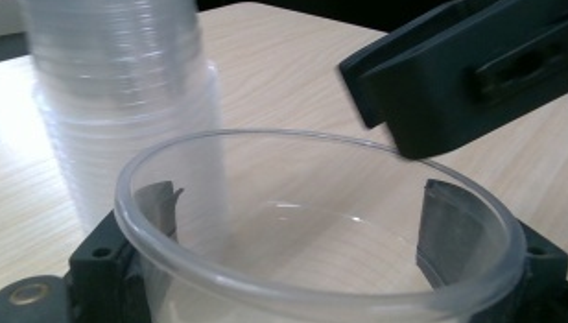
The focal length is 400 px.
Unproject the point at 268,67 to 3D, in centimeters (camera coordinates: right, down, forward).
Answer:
(-1.7, -9.7, 42.2)

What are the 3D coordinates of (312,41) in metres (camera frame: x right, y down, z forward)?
(0.033, -0.144, 0.494)

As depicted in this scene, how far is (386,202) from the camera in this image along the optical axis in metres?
0.14

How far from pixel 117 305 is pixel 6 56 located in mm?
1215

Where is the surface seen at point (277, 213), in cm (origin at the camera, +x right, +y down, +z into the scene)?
(-0.3, 2.2, 16.5)

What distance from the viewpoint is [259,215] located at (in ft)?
0.54

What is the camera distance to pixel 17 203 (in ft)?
0.76

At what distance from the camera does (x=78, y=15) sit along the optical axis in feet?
0.40

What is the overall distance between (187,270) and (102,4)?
98 mm

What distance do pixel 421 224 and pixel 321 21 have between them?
0.49 meters

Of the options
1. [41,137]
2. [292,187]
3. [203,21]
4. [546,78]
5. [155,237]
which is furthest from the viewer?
[203,21]

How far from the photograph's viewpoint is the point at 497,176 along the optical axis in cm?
27.3

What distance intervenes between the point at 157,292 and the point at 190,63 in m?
0.10

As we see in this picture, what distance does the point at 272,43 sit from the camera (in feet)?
1.58

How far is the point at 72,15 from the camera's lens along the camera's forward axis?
0.12m

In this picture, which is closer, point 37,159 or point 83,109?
point 83,109

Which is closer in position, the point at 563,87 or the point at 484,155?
the point at 563,87

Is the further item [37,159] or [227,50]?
[227,50]

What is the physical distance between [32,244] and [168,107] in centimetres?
13.0

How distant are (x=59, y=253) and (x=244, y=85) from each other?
0.23 meters

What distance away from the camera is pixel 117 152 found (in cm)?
14.2

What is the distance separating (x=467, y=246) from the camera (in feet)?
0.31

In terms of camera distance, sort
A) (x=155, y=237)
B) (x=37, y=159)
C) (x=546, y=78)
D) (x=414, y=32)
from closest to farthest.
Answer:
(x=155, y=237)
(x=546, y=78)
(x=414, y=32)
(x=37, y=159)
